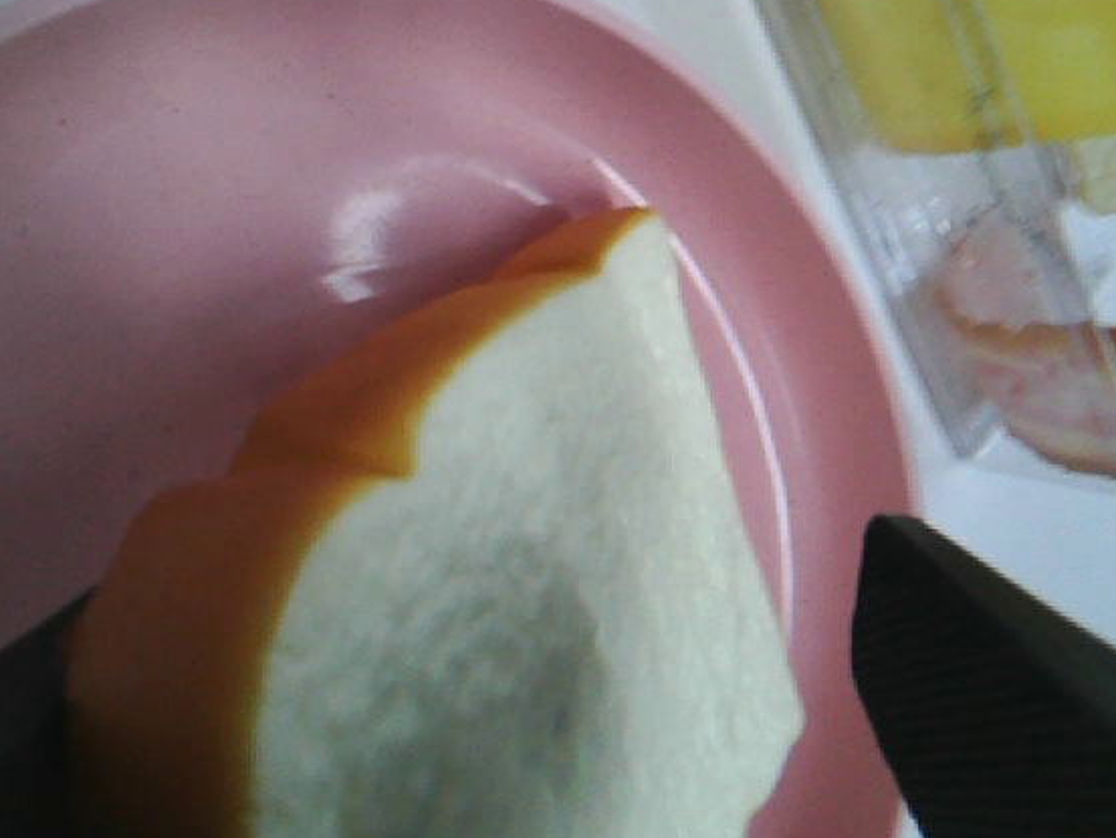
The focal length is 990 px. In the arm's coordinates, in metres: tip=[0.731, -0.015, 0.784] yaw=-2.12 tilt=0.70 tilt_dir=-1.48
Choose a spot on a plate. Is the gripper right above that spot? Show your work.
Plate: at (198, 162)
Where the gripper would land: (361, 530)
Gap right in the image ≈ -0.027 m
Gap up in the image ≈ 0.056 m
Image right, in the arm's axes = (cos(yaw), sin(yaw)) = (cos(-2.12), sin(-2.12)) = (-0.522, -0.853)
Image up, in the arm's axes = (-sin(yaw), cos(yaw)) = (0.853, -0.522)
Move = gap right × image right + gap up × image up = -0.027 × (-0.522, -0.853) + 0.056 × (0.853, -0.522) = (0.062, -0.006) m
Target = tip + move = (0.731, -0.015) + (0.062, -0.006) = (0.793, -0.021) m
Length of the move = √(0.062² + (-0.006)²) = 0.062 m
Lined up (within 0.02 m)? 0.062 ≥ 0.02, so no
